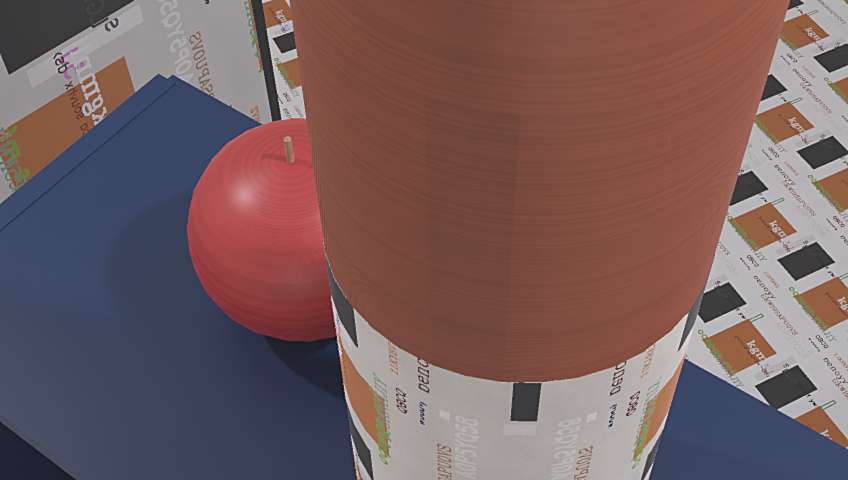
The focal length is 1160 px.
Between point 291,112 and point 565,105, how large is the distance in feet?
6.799

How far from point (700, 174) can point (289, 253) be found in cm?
19.7

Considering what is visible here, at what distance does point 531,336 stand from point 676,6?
0.075m

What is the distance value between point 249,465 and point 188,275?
8.6 cm

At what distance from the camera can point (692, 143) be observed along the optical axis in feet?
0.619

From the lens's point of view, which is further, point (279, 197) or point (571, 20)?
point (279, 197)

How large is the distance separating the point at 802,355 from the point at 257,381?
1.599m

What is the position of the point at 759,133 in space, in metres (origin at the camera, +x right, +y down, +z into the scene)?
(0.622, -0.198, 2.159)

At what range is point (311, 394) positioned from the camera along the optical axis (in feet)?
1.353

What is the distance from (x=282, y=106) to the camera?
222.5 centimetres

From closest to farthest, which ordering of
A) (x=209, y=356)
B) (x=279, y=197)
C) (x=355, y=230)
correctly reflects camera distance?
(x=355, y=230), (x=279, y=197), (x=209, y=356)

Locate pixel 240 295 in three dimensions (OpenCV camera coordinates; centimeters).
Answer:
(-6.0, 1.8, 38.4)

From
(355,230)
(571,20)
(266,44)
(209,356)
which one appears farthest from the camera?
(266,44)

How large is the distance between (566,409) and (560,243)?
2.31 inches

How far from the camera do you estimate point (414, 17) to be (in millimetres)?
173

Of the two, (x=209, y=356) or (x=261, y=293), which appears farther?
(x=209, y=356)

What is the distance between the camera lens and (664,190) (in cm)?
19.5

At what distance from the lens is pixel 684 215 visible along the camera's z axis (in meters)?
0.206

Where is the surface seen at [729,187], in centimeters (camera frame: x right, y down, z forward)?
(5.7, -1.0, 21.8)

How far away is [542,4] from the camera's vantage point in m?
0.167

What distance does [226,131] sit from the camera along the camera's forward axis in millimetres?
491

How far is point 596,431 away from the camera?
0.845ft
